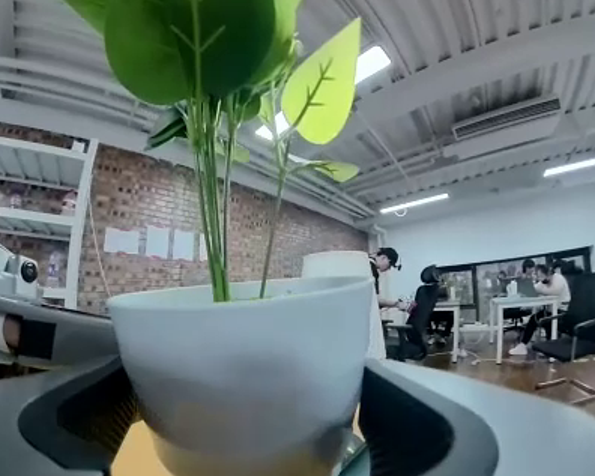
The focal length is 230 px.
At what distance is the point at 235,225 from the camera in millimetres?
2674

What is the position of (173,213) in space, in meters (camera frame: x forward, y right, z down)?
(2.064, -1.231, -0.258)

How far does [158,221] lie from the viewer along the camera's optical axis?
1930 millimetres

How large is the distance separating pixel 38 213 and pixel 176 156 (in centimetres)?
160.0

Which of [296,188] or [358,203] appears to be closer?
[296,188]

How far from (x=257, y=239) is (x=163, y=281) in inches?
53.41

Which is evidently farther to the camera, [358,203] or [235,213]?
[358,203]

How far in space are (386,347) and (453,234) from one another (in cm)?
378.1

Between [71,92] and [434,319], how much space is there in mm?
5696

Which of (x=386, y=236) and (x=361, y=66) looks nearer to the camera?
(x=361, y=66)

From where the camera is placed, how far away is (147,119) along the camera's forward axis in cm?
170.0

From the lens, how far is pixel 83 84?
3.815ft

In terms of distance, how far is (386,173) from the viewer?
364.8cm

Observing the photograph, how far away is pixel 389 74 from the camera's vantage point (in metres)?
2.012

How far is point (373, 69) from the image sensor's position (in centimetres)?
132.8

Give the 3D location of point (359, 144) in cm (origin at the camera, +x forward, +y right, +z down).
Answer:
(322.3, 92.0, -132.7)

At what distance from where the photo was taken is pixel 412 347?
1.896m

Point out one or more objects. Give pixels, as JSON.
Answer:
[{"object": "white pot", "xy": [242, 383]}]
